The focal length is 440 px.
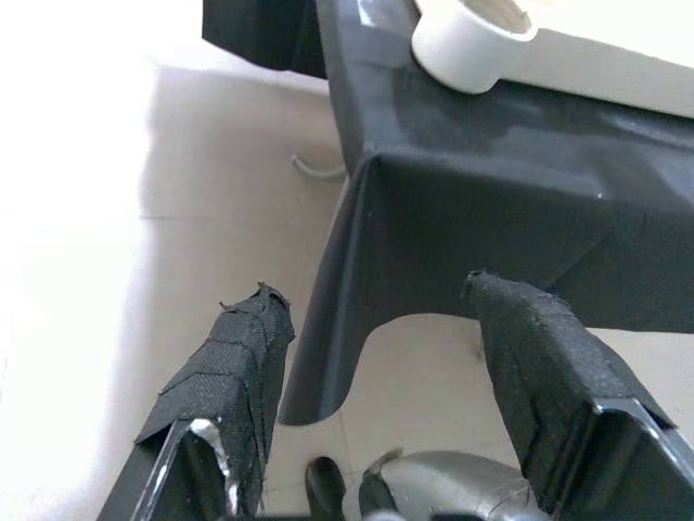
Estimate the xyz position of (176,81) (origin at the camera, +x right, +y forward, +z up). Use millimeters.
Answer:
(-406, 1016, 419)

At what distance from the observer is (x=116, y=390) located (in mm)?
715

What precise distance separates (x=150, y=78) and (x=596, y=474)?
1142mm

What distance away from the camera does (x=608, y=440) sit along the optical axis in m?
0.061

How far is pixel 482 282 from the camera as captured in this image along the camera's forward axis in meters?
0.100

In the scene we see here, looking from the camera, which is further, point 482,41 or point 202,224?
point 202,224

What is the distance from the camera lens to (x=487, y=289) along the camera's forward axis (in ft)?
0.315

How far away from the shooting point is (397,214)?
0.757 feet

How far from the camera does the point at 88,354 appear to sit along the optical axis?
0.720 metres

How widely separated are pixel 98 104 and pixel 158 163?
0.181m

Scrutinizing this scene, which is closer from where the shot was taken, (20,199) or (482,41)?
(482,41)

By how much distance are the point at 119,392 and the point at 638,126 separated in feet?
2.543

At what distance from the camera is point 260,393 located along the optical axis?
0.077 metres

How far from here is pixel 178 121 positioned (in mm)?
972

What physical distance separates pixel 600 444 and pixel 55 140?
1.034 meters

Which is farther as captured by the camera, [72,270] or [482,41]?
[72,270]

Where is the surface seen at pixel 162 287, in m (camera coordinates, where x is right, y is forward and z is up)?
(-0.348, 0.810, -0.046)

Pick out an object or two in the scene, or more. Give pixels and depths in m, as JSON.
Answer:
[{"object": "socket", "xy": [471, 42], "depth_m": 0.230}]
